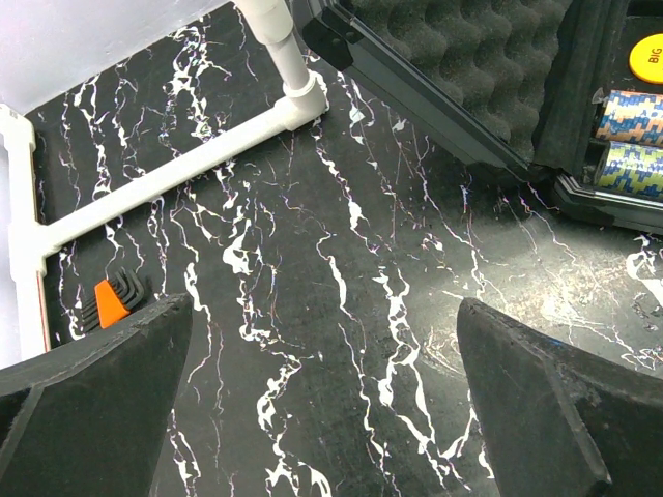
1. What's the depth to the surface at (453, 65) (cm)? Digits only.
30.6
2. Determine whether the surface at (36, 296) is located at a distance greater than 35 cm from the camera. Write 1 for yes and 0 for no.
1
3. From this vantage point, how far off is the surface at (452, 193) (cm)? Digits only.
40.2
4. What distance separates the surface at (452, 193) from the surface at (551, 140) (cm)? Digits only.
9.6
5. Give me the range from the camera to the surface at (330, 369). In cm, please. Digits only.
38.1
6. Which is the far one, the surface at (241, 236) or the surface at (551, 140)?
surface at (241, 236)
